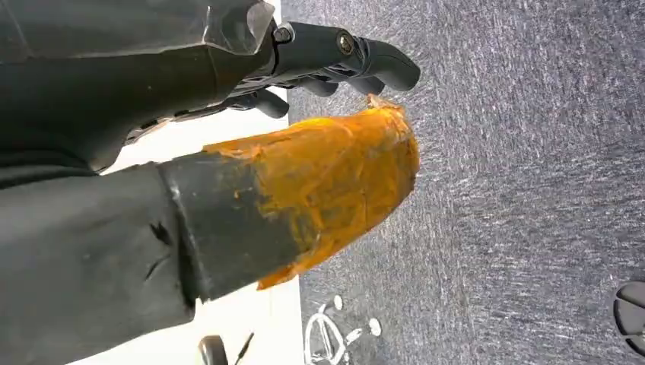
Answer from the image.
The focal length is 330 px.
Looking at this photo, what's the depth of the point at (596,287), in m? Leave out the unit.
0.422
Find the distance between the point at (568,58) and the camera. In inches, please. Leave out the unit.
17.2
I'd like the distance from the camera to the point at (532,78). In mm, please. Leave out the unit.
476
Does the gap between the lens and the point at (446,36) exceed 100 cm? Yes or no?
No.
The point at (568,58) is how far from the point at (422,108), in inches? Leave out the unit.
10.2
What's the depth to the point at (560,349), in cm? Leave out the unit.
46.1
